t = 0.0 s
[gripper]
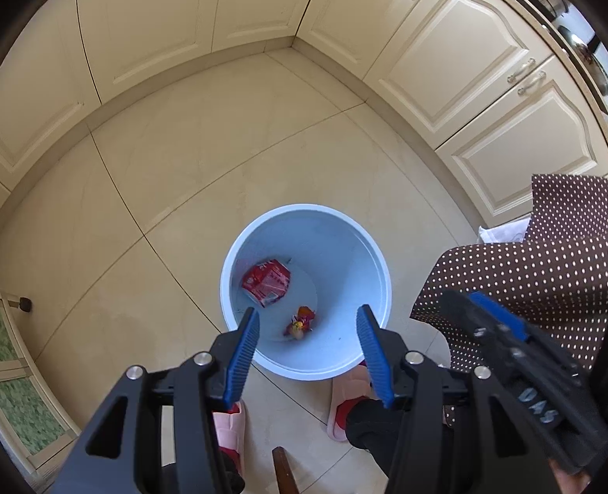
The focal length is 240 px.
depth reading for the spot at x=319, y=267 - 50.9 centimetres
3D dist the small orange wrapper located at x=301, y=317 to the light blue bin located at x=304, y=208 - 29.8 centimetres
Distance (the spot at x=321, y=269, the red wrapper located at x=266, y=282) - 12.0 centimetres
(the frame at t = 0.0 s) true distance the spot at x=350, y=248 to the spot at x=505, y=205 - 77.6 centimetres
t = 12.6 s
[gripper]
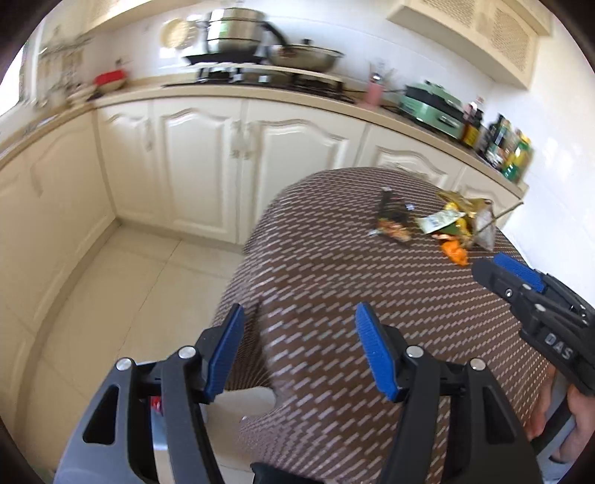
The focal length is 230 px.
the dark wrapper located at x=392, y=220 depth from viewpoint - 29.3 centimetres
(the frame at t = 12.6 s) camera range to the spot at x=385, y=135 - 65.9 centimetres
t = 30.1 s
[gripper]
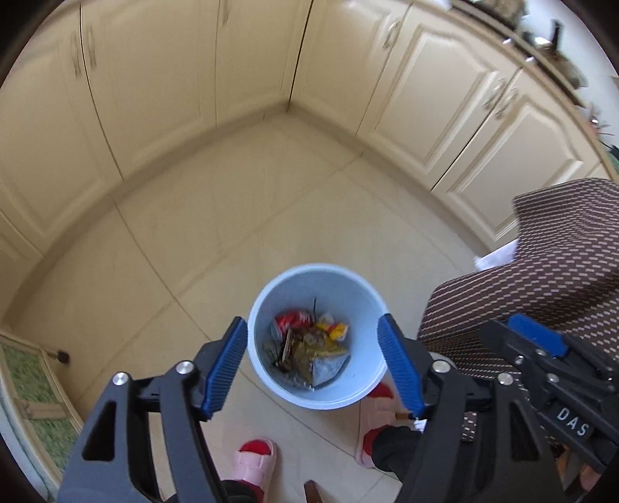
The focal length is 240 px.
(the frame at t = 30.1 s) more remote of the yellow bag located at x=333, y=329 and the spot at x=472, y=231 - The spot at x=472, y=231
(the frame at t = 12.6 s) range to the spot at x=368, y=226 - 28.0 centimetres
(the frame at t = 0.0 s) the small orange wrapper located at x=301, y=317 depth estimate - 54.2 centimetres
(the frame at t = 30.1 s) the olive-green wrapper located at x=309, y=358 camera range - 49.5 centimetres
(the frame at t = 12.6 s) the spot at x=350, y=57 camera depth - 86.0 centimetres
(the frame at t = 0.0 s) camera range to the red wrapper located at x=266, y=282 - 50.3 centimetres
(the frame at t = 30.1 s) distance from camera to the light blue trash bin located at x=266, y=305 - 40.2 centimetres
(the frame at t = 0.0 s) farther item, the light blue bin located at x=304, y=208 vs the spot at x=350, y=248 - The spot at x=350, y=248
